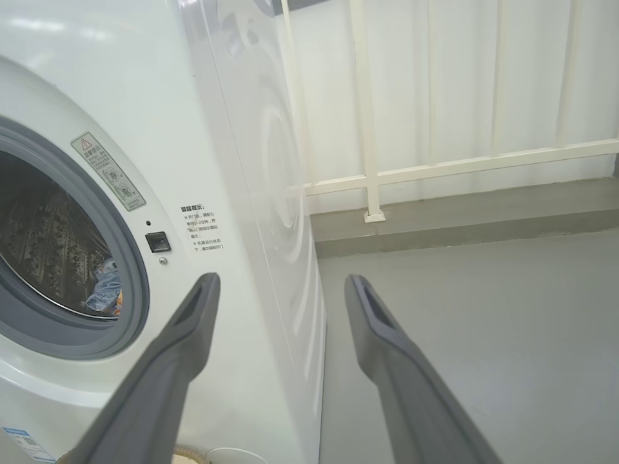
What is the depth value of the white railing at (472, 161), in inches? 45.9 inches
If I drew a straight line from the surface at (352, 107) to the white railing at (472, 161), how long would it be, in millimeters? 454 millimeters
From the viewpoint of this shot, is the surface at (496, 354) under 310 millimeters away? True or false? false
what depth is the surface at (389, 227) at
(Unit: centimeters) 119.4 centimeters
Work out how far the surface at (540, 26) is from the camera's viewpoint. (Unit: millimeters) 1030 millimeters
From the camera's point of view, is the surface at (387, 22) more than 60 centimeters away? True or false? true
